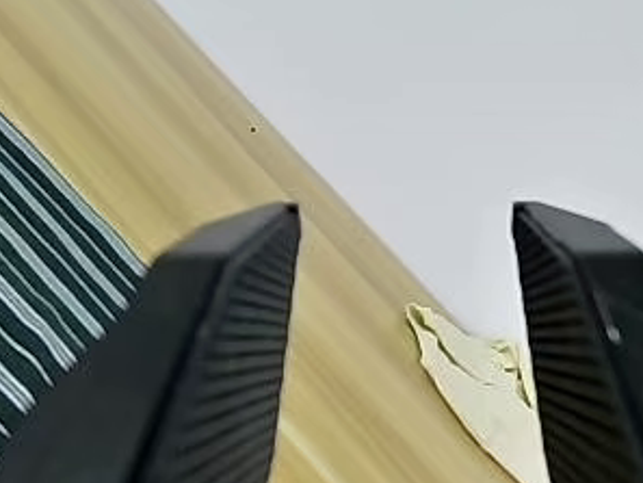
camera range to the spot at (421, 224)	0.714 m.
range to the spot at (42, 219)	0.356 m.
Distance (the spot at (319, 247), the spot at (408, 16))	0.273 m.
the spot at (319, 247) to the spot at (416, 403) depth separation	0.095 m.
point-to-point distance the spot at (421, 224)–the spot at (416, 403)	0.233 m.
the spot at (126, 334) camera range	0.067 m.
lens-to-spot at (120, 66) distance	0.578 m.
